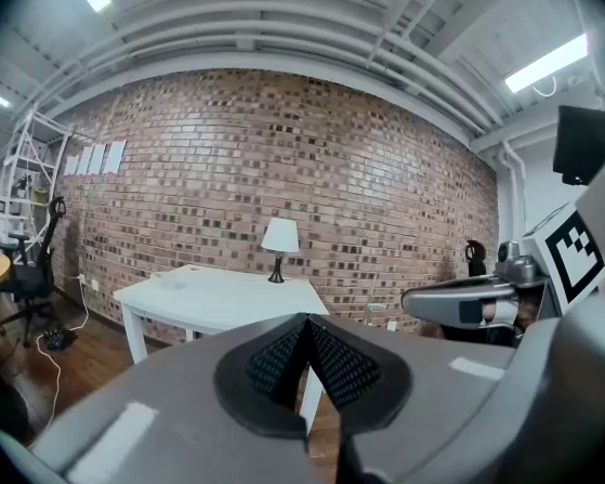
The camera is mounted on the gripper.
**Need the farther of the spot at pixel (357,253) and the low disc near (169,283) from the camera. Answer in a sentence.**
The spot at pixel (357,253) is the farther one.

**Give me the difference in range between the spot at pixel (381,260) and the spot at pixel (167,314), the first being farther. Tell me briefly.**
Roughly 28.8 inches.

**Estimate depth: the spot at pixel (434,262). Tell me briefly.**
About 48.3 inches from the camera.

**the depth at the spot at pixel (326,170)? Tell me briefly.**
Around 41.2 inches.

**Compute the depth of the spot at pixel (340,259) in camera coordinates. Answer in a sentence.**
It's roughly 42.9 inches from the lens.

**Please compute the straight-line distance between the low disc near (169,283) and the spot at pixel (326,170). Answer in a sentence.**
They're about 42.8 inches apart.

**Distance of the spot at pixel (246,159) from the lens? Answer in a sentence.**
Its depth is about 38.0 inches.

